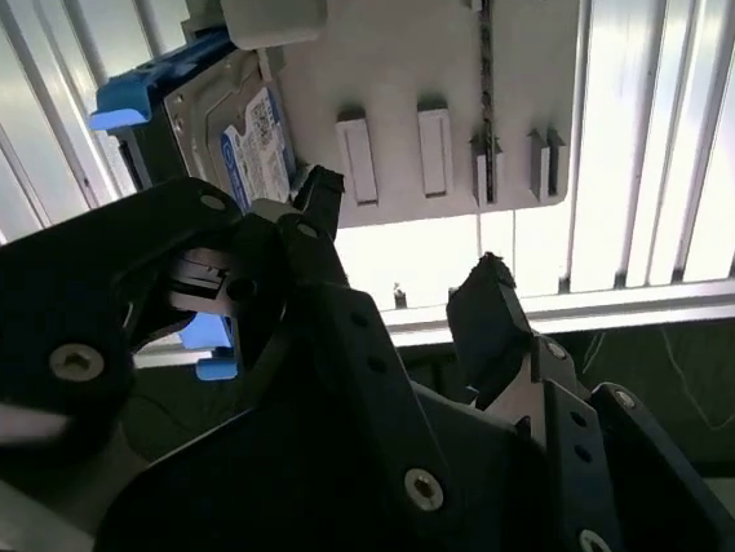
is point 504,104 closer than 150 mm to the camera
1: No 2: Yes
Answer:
1
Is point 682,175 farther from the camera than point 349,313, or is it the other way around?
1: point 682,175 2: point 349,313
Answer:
1
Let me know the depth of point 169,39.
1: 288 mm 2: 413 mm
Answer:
1
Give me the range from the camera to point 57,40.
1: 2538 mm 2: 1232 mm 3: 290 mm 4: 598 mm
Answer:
3
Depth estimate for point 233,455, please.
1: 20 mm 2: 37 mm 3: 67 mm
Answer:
3
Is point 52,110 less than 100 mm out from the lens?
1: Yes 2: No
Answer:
2
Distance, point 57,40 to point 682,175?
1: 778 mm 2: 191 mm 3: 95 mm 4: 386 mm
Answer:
4
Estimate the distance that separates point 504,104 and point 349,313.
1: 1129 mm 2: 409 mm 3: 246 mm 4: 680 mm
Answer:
3
